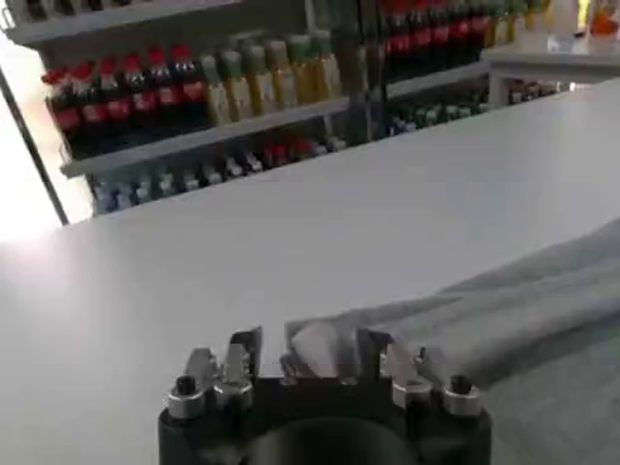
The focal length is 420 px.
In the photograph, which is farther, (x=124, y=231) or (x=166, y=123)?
(x=166, y=123)

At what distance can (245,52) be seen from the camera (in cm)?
125.2

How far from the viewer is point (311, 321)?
0.27 m

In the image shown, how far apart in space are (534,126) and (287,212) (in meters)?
0.36

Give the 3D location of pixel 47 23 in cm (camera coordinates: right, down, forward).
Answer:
(-67.3, -53.5, 102.6)

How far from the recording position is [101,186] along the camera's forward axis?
143.4 cm

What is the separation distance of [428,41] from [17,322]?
4.622ft

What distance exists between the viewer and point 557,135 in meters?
0.52

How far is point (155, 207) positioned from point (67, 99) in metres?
0.84

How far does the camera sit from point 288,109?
1305mm

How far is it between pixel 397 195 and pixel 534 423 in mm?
279

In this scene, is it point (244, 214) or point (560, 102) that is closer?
point (244, 214)

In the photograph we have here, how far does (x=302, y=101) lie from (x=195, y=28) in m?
0.49

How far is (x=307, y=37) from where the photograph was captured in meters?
1.26

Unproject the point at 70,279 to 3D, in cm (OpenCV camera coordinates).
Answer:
(-22.8, 4.5, 38.0)

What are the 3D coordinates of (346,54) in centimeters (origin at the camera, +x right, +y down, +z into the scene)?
(10.8, -53.8, 127.6)

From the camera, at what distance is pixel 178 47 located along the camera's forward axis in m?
1.25

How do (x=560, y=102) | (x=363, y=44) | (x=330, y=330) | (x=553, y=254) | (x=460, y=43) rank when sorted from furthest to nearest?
1. (x=460, y=43)
2. (x=363, y=44)
3. (x=560, y=102)
4. (x=553, y=254)
5. (x=330, y=330)

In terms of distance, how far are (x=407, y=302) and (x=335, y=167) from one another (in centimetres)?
30.1

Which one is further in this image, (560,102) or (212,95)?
(212,95)

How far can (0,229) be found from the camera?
69.20 inches

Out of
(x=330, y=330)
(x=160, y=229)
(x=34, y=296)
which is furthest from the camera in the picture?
(x=160, y=229)

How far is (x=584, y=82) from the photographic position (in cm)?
102.7
